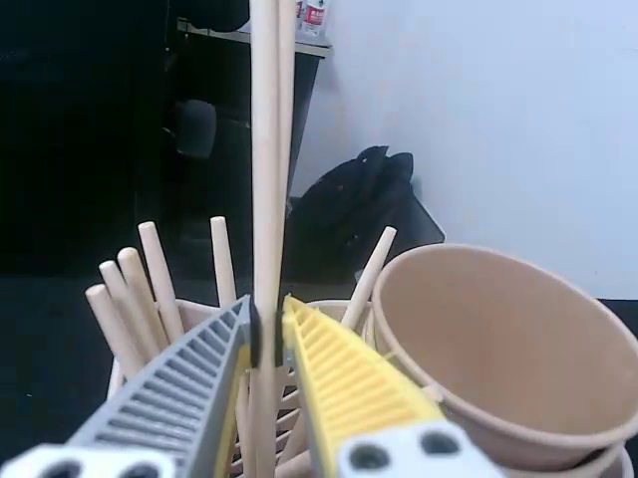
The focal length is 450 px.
The range from the camera to the spot at column 332, row 97 is 160 cm.
From where the picture was taken, the spot at column 609, row 248 is about 72 cm away.
Of the spot at column 324, row 376 and the spot at column 578, row 27, the more distant from the viewpoint is the spot at column 578, row 27.
The z-distance from the camera to the spot at column 365, row 358 is 10 cm.
The z-distance from the camera to the spot at column 610, row 291 is 71 cm.
The estimated depth of the spot at column 345, row 366 from the camera is 10 cm.
In the real scene, the spot at column 578, row 27 and the spot at column 332, row 97 are separated by 90 cm, point to point.
The estimated distance from the spot at column 324, row 376 to the spot at column 609, row 248 is 78 cm.
